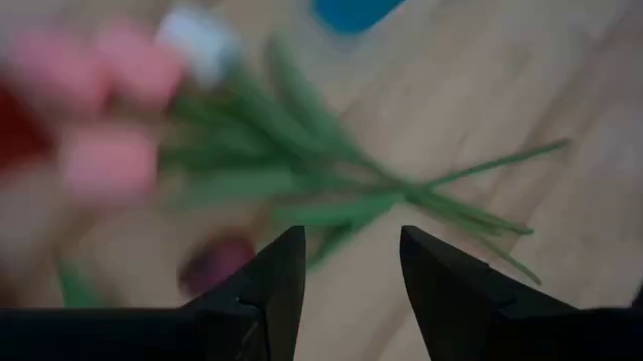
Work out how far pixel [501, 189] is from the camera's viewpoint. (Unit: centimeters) 27.4 cm
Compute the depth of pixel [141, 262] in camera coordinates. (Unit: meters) 0.202 m
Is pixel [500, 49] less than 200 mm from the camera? No
